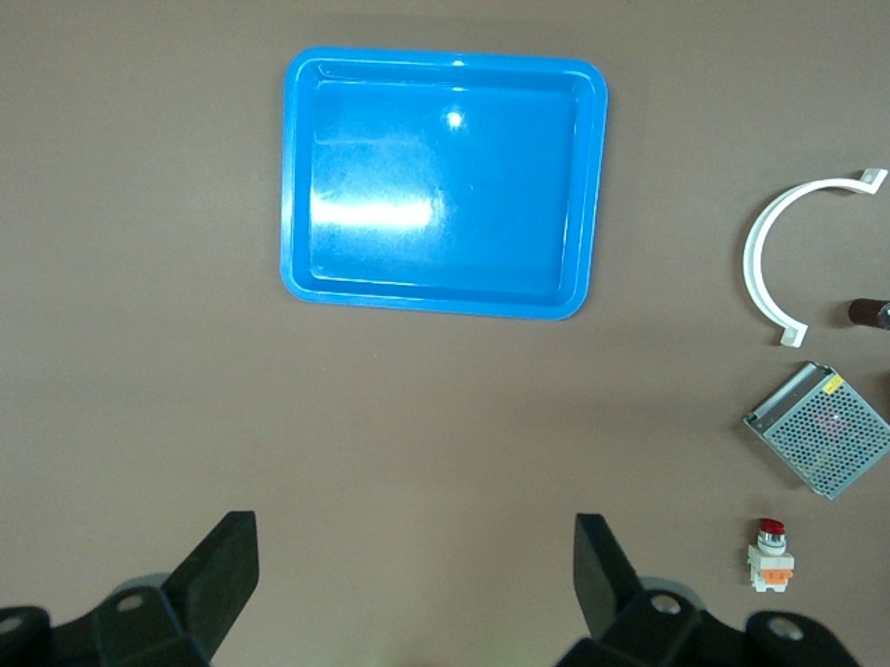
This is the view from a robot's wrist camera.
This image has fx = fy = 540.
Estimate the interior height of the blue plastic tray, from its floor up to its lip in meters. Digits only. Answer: 0.030
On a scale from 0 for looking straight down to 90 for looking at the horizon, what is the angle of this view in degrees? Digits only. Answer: 9
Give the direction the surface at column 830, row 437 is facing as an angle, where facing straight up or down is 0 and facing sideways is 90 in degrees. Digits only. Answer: 2
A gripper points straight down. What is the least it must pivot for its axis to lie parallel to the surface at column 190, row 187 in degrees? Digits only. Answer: 90
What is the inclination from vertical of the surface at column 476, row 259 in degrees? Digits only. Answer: 90
